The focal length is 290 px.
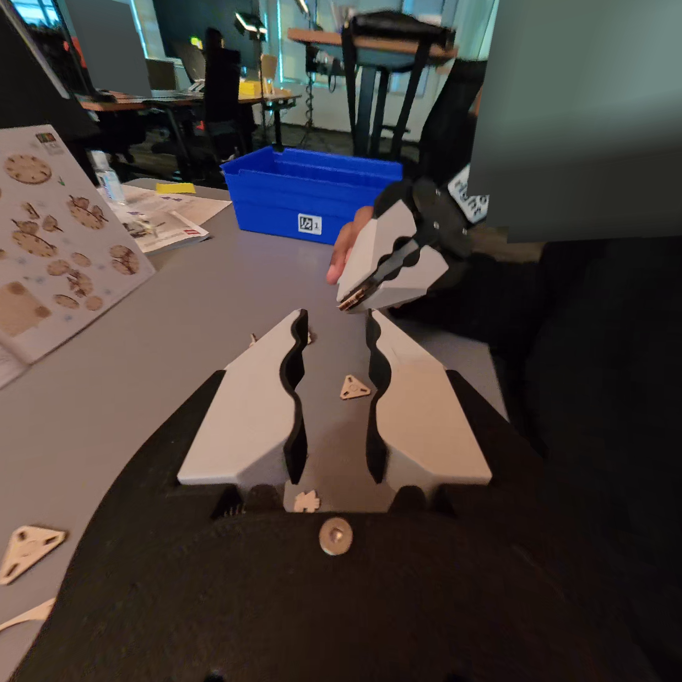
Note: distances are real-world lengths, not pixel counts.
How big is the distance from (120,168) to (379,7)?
18.346 ft

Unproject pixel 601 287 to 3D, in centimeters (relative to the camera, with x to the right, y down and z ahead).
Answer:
(22.9, -4.7, 25.1)

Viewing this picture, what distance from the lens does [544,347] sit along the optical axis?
0.944 feet

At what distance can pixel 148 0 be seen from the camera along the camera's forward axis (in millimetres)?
4843

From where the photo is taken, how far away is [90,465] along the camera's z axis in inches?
8.10

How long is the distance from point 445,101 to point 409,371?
2334 mm

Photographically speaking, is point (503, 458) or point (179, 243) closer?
point (503, 458)

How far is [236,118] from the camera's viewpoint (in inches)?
87.22

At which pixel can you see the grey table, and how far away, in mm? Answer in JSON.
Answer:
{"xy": [184, 332], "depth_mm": 315}

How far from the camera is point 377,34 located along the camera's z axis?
1.215 m

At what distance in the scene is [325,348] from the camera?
12.36 inches

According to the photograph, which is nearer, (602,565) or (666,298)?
(602,565)

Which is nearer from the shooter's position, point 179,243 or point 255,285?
point 255,285

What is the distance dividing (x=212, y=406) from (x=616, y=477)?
0.870ft

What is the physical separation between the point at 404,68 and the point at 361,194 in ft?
4.990

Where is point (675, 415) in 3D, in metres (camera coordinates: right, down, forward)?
(0.216, 0.048, 0.185)

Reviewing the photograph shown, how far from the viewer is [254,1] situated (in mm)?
4823

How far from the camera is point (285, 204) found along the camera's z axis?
18.40 inches
